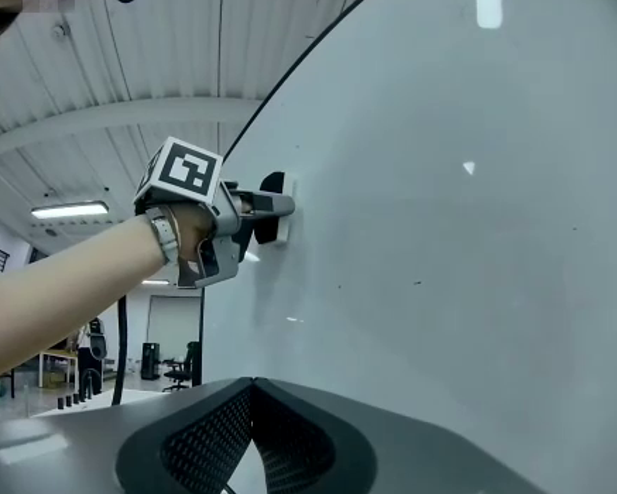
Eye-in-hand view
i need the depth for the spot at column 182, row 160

19.0 cm from the camera.

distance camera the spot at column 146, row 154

Approximately 143.1 cm.

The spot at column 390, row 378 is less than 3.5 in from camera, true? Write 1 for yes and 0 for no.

0

